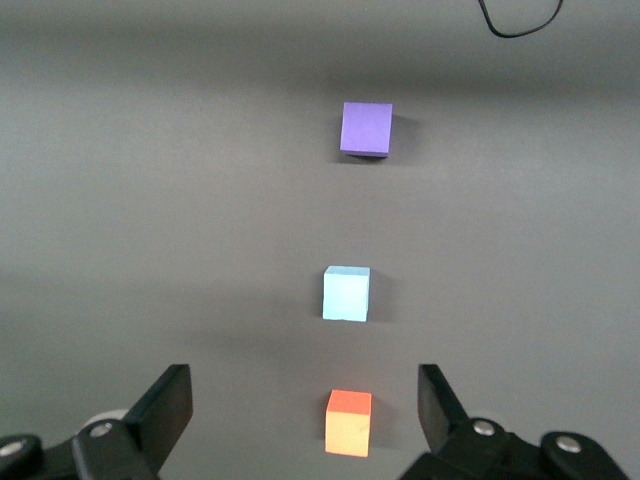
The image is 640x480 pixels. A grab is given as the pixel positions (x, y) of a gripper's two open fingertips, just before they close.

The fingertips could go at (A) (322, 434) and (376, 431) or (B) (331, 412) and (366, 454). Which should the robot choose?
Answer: A

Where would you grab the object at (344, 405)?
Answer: [[322, 418], [376, 424]]

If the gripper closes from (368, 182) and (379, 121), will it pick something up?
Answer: No

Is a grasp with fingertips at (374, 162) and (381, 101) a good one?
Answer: Yes

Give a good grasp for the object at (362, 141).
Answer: [[337, 129], [397, 133]]

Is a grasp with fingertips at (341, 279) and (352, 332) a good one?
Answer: No

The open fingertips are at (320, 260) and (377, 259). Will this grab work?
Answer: No

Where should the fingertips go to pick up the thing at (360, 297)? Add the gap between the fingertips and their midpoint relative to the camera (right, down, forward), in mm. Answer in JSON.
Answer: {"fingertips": [[320, 290], [376, 293]], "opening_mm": 77, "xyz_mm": [35, 69, 535]}

